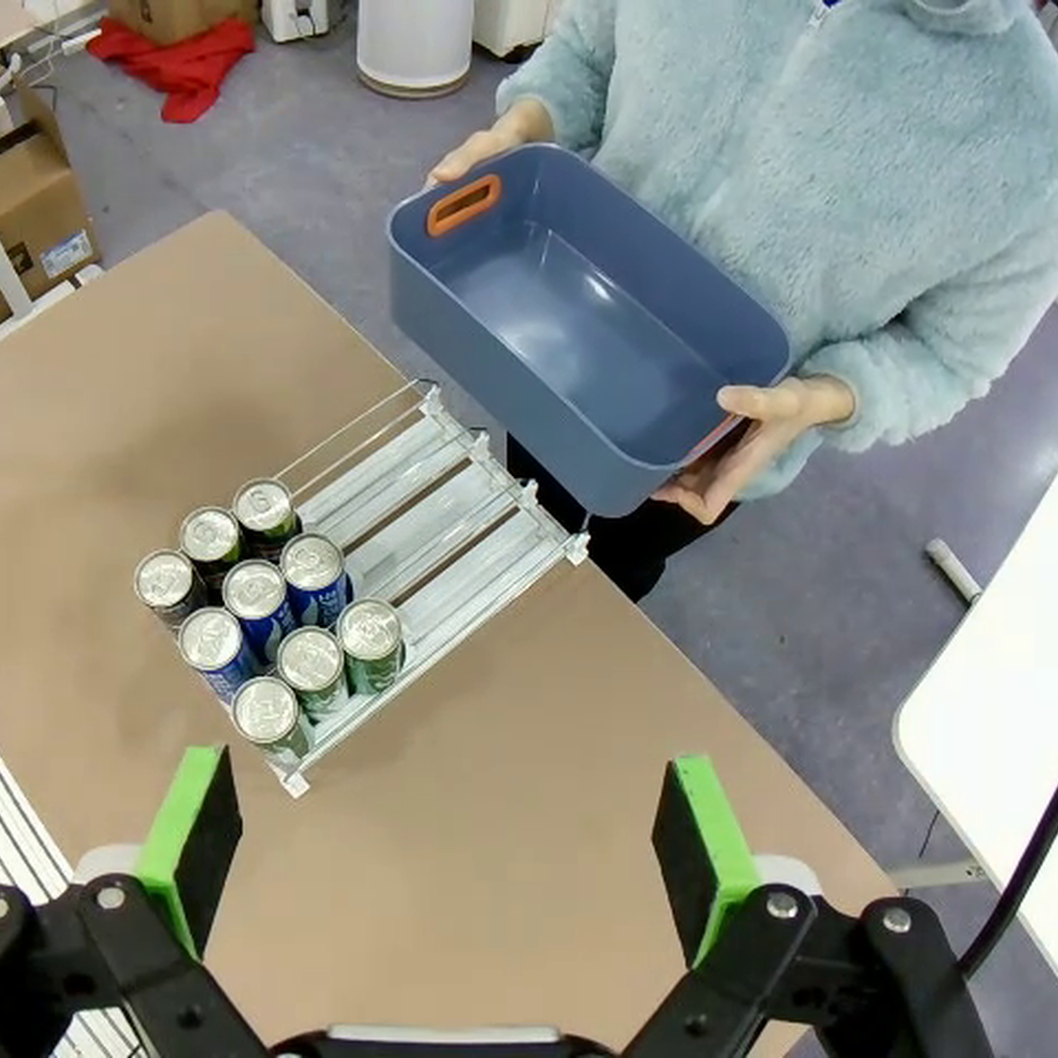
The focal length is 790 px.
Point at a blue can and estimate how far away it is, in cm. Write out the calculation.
Pixel: (311, 563)
Opposite edges: (286, 589), (345, 572)
Span in the image = sqrt((345 - 286)^2 + (589 - 572)^2) = 61 px
Real span: about 5.0 cm
Depth = focal length * real span / span in the image = 790 * 5.0 / 61 = 64.8 cm
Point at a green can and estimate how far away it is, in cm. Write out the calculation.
Pixel: (371, 627)
Opposite edges: (345, 651), (401, 641)
Span in the image = sqrt((401 - 345)^2 + (651 - 641)^2) = 57 px
Real span: about 4.5 cm
Depth = focal length * real span / span in the image = 790 * 4.5 / 57 = 62.4 cm
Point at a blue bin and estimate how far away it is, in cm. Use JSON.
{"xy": [560, 303], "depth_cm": 66.6}
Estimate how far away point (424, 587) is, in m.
0.78
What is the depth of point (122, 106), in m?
2.36
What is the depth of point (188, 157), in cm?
223.6
